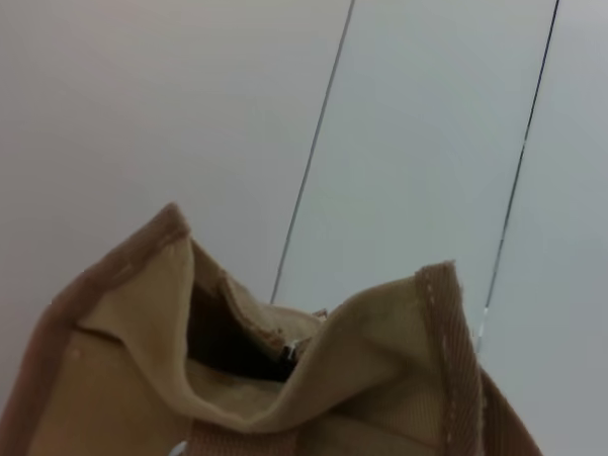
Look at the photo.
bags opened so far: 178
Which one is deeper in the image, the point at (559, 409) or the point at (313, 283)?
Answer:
The point at (559, 409).
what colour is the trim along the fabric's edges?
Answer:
Brown
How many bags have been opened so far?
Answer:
178 bags have been opened so far.
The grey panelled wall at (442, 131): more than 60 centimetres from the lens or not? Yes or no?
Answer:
Yes.
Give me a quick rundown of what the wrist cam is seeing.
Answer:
An open fabric item, possibly a bag, fills the lower part of the view, with its edges sticking up and a dark gap inside. Behind it is a plain, pale surface split by two thin slanted lines.
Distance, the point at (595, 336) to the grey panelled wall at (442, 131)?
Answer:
Roughly 31.2 centimetres.
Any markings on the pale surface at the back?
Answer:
Thin dark slanted lines
